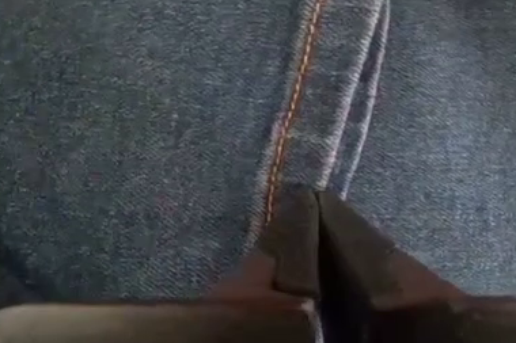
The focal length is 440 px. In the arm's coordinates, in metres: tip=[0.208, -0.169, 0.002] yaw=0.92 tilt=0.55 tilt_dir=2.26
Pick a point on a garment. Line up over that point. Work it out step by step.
Garment: at (126, 57)
Spot straight below the gripper: (301, 209)
Offset right in the image ~ -0.046 m
Offset up in the image ~ 0.038 m
Image right, in the arm's axes = (cos(yaw), sin(yaw)) = (cos(0.92), sin(0.92)) = (0.606, 0.796)
Image up, in the arm's axes = (-sin(yaw), cos(yaw)) = (-0.796, 0.606)
Move = offset right * image right + offset up * image up = -0.046 * (0.606, 0.796) + 0.038 * (-0.796, 0.606) = (-0.058, -0.014) m
New position = tip + move = (0.208, -0.169) + (-0.058, -0.014) = (0.150, -0.183) m
Distance to move = sqrt((-0.058)**2 + (-0.014)**2) = 0.060 m
Lined up before the move (within 0.02 m)? 0.060 >= 0.02, so no
